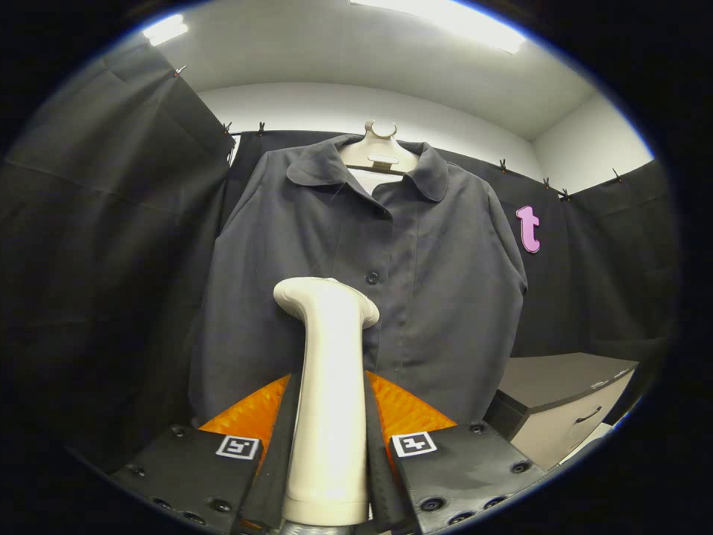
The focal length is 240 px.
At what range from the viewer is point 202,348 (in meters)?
0.226

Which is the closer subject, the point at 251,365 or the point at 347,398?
the point at 347,398

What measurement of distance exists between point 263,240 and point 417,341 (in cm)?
24.0

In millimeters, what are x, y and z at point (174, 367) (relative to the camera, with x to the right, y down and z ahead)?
(-679, 434, 654)

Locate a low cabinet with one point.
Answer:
(560, 401)

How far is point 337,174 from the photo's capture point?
32.0 cm

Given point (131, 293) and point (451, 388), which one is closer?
point (451, 388)

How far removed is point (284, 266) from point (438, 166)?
0.960 ft

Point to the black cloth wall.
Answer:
(92, 260)

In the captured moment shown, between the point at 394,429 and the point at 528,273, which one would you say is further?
the point at 528,273

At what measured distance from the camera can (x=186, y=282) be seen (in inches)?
30.80

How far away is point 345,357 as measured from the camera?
0.118 metres

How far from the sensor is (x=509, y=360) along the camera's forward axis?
501mm

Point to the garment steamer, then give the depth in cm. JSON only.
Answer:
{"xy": [330, 386], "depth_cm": 9.9}

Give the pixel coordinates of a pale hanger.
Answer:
[380,152]

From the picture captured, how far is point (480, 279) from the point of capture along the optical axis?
0.310 m

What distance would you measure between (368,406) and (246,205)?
1.020 ft

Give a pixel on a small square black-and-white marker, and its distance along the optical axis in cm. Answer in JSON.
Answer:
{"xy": [415, 443], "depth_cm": 6.0}

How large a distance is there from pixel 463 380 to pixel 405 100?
2533mm

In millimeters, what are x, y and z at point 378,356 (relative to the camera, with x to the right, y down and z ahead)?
(28, 118, 266)

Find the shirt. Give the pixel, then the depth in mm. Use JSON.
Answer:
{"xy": [426, 282], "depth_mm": 300}

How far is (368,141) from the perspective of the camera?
1.269 feet

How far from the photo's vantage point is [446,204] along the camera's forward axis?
0.337m
